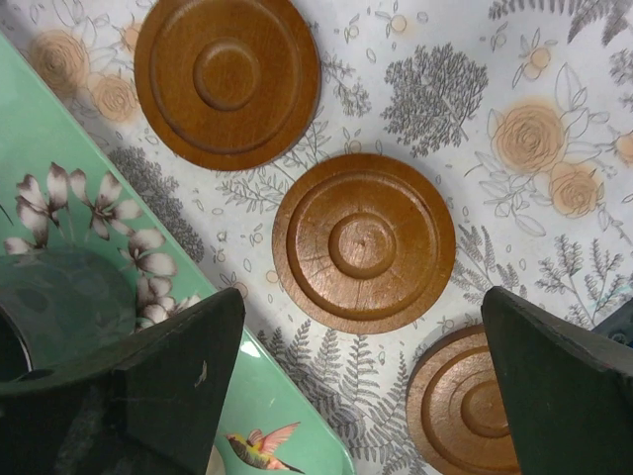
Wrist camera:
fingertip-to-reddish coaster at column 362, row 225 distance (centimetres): 11
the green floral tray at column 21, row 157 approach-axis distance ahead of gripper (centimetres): 13
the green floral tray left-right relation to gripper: left
